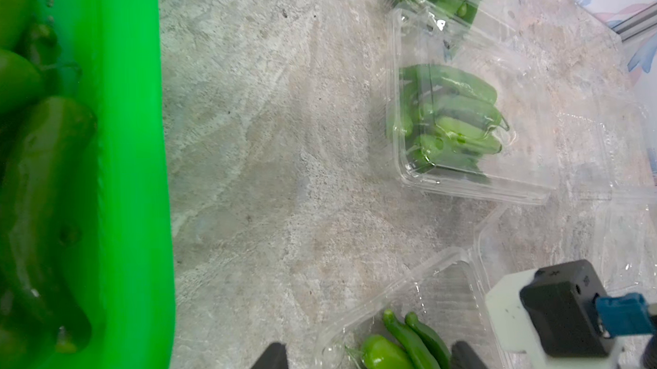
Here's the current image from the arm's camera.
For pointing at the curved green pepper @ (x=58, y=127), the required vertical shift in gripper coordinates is up.
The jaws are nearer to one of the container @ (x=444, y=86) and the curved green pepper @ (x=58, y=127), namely the curved green pepper.
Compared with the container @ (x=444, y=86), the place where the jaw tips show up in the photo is lower.
